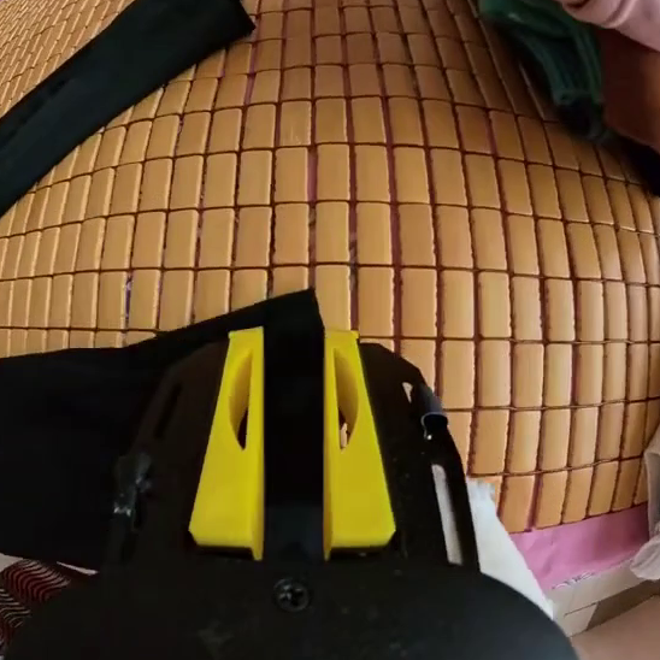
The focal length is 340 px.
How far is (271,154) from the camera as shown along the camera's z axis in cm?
17.2

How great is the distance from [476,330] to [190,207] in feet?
0.548

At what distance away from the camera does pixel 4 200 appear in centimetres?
17.2

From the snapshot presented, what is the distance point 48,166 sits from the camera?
174 mm

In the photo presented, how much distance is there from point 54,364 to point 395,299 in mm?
202

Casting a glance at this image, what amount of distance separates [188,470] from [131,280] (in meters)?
0.146

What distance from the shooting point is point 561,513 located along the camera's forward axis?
15.5cm

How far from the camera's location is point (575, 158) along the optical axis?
167 millimetres

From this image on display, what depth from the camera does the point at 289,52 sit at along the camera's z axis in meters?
0.181

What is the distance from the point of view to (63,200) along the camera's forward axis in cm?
17.4

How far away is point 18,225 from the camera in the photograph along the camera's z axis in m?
0.175

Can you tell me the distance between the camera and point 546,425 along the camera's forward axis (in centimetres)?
15.9

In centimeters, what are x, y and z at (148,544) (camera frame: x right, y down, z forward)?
(-3.4, 4.1, 5.0)

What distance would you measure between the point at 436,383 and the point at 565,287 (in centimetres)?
9.3

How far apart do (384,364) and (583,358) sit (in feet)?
0.463

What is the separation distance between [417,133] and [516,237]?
0.079 meters

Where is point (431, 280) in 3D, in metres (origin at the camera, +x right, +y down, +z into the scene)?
(0.051, -0.025, 0.164)

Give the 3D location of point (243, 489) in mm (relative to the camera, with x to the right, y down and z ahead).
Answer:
(-17, 33, 64)
